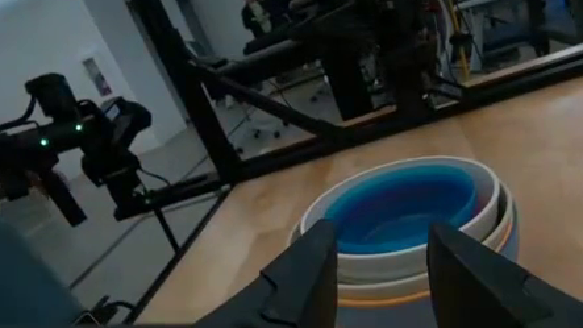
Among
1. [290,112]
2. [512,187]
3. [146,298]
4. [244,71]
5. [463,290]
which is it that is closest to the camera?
[463,290]

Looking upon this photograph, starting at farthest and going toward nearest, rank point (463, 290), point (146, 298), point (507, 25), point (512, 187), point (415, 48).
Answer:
point (507, 25) > point (415, 48) > point (146, 298) > point (512, 187) > point (463, 290)

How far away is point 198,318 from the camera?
0.469 m

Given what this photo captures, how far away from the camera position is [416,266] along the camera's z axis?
256mm

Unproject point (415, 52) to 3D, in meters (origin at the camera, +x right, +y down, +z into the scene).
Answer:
(0.192, -0.173, 0.648)

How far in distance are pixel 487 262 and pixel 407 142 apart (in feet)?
2.006

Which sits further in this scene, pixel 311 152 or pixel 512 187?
pixel 311 152

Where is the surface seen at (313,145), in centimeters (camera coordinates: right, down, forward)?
(4.2, -3.3, 77.7)

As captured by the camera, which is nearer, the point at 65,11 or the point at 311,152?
the point at 311,152

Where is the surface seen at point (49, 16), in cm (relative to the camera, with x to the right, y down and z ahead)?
(-243.9, -149.5, 459.2)

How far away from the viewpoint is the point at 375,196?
37.9 cm

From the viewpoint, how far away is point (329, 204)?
1.255ft

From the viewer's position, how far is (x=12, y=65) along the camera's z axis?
4.753m

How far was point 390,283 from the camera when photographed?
25.2 centimetres

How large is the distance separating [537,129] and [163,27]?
588mm

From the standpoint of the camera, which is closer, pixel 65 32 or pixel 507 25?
pixel 507 25

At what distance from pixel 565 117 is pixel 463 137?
0.433ft

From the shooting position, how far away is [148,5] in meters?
0.708

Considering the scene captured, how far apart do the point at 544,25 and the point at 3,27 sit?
4969 millimetres

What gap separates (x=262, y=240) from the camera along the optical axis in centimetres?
56.8

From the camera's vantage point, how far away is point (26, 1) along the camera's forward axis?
14.952 feet

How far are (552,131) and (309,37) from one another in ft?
1.088
